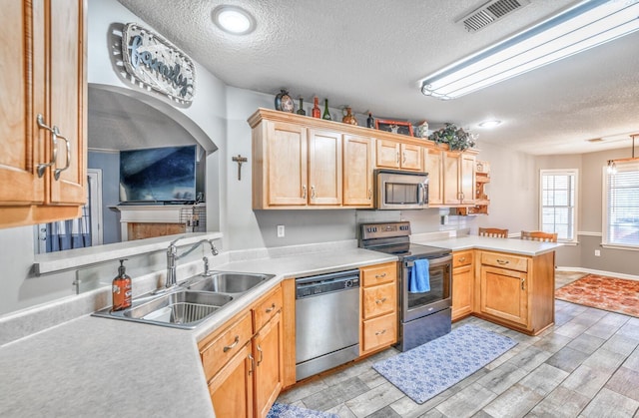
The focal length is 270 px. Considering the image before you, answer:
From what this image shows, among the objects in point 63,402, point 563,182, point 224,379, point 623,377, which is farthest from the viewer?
point 563,182

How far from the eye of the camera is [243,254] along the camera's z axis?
251cm

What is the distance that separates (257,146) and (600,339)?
4.01 metres

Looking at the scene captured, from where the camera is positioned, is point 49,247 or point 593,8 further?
point 49,247

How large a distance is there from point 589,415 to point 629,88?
2.79 m

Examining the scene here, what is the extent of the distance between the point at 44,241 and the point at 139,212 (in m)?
1.04

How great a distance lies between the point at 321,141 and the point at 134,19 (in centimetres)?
155

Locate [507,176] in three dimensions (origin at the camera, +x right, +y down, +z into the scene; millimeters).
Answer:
(3506, -614, 5047)

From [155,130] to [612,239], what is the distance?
8065mm

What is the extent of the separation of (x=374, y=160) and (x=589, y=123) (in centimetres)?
308

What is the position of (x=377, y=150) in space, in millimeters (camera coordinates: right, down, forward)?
(629, -634, 2918)

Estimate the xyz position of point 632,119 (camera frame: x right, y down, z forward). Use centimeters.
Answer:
(391, -112, 338)

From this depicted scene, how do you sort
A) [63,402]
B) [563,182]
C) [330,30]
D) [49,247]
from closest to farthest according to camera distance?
[63,402], [330,30], [49,247], [563,182]

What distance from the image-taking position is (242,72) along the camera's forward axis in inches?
87.4

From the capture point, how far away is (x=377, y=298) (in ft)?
8.09

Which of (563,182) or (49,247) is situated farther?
(563,182)

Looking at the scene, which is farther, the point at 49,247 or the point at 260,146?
the point at 49,247

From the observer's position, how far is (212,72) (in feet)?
7.26

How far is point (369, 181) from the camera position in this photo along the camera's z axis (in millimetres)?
2854

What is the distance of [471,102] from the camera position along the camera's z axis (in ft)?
9.46

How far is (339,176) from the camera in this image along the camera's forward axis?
8.73 feet

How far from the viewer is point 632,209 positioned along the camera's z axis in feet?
16.3

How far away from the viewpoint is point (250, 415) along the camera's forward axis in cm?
152
